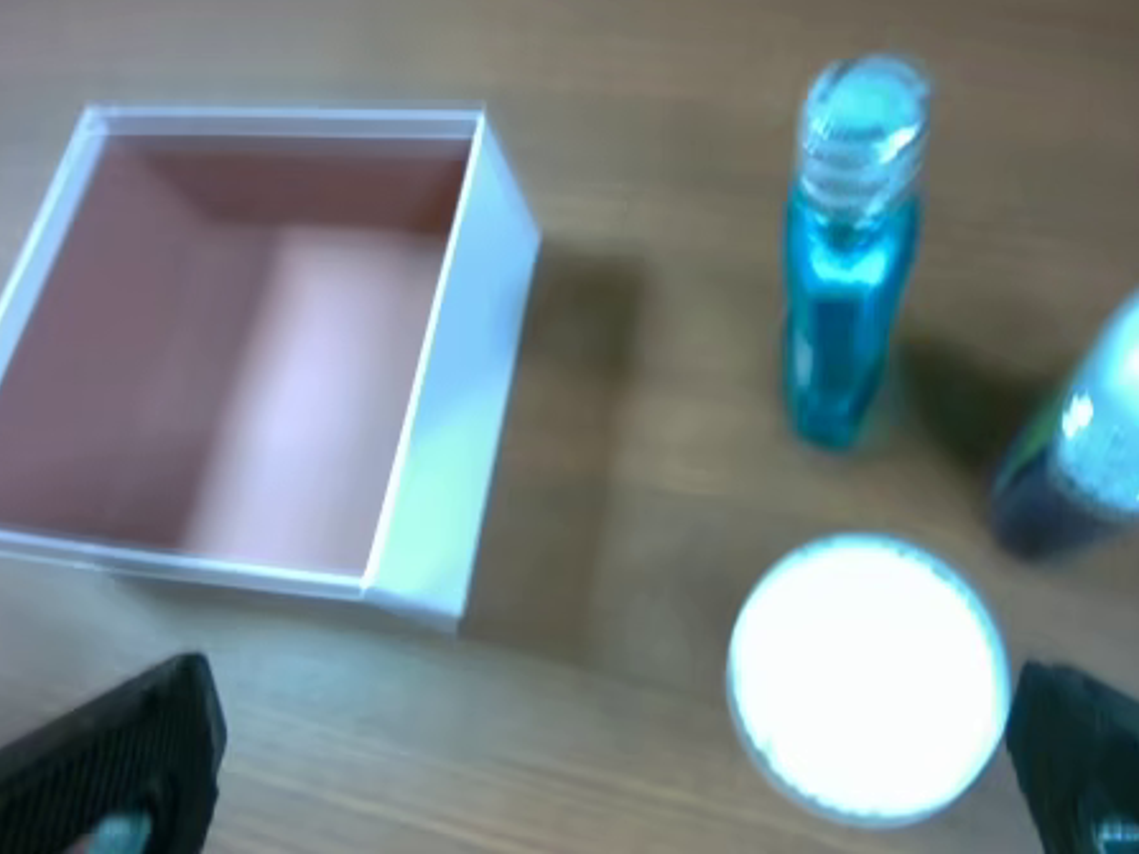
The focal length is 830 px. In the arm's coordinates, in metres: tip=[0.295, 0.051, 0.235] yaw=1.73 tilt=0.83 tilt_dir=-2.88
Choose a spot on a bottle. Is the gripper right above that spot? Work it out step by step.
Bottle: pixel (862, 126)
Going straight down, the gripper lands at: (711, 723)
Offset right in the picture: about 0.049 m
Offset up in the picture: about 0.140 m
Picture right, in the arm's axes = (cos(yaw), sin(yaw)) = (cos(1.73), sin(1.73)) = (-0.159, 0.987)
Picture up, in the arm's axes = (-sin(yaw), cos(yaw)) = (-0.987, -0.159)
Move = offset right * picture right + offset up * picture up = 0.049 * (-0.159, 0.987) + 0.140 * (-0.987, -0.159) = (-0.146, 0.026) m
Target = tip + move = (0.295, 0.051) + (-0.146, 0.026) = (0.149, 0.077) m
Length of the move = sqrt((-0.146)^2 + 0.026^2) = 0.148 m
Lined up (within 0.02 m)? 0.148 >= 0.02, so no
